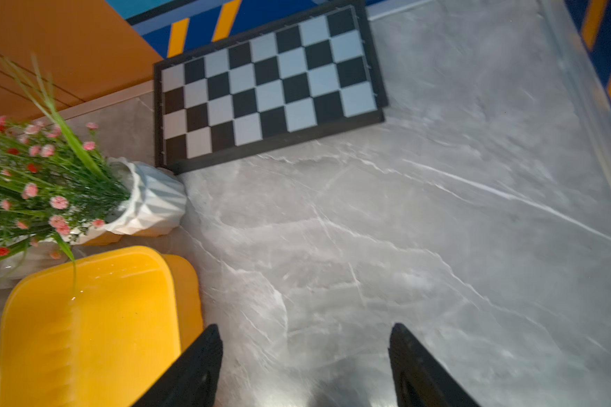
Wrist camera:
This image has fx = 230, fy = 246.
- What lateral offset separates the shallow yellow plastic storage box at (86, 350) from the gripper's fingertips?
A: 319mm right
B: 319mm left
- B
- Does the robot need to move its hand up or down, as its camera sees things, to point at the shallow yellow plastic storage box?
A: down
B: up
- A
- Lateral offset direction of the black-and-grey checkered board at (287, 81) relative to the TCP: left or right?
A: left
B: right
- A
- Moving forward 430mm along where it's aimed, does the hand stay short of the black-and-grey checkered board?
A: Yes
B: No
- B
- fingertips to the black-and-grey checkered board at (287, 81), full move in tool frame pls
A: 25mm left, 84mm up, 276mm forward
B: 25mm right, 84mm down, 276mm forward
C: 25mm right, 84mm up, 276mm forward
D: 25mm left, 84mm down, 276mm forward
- A
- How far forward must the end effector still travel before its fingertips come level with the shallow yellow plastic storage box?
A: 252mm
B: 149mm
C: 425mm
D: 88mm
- B
